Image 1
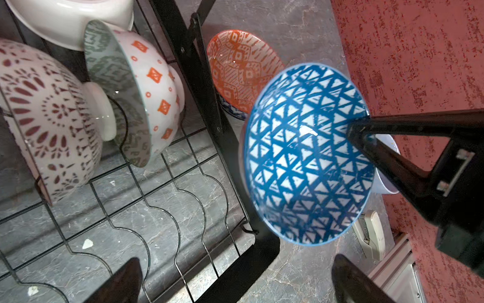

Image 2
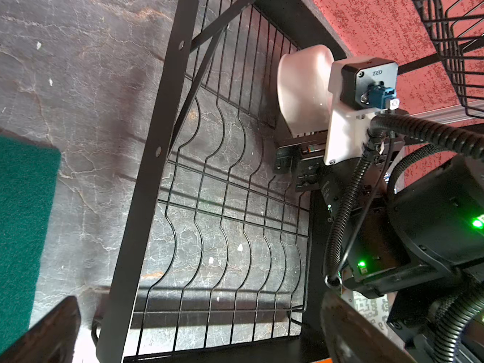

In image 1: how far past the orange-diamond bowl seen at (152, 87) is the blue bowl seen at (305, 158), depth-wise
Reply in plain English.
Approximately 44mm.

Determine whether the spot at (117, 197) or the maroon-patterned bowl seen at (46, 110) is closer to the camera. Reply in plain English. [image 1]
The nearer one is the maroon-patterned bowl seen at (46, 110).

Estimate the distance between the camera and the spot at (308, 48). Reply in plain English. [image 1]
470mm or so.

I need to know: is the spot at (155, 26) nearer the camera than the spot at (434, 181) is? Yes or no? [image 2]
No

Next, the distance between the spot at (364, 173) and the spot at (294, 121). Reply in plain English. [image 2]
Around 110mm.

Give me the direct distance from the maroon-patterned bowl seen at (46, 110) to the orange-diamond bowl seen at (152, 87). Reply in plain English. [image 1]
My estimate is 61mm.

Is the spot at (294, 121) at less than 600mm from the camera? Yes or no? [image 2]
Yes

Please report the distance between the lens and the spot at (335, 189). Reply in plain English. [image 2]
Around 262mm.

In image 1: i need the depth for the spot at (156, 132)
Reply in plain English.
Its depth is about 155mm.

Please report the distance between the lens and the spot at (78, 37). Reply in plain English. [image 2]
Somewhere near 194mm.

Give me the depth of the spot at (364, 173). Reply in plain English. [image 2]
It's about 244mm away.

